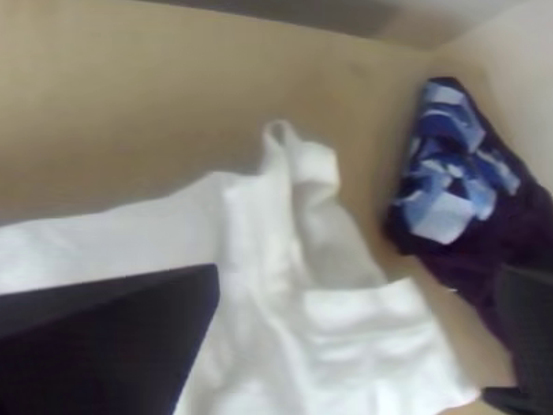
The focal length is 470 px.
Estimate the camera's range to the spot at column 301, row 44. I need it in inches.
15.9 in
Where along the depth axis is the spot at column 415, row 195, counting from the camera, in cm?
39.1 cm
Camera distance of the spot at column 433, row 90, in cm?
47.4 cm
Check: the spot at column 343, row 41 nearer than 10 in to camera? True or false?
False
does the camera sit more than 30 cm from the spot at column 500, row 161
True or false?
True
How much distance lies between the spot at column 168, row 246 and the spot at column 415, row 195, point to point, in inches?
9.0 in
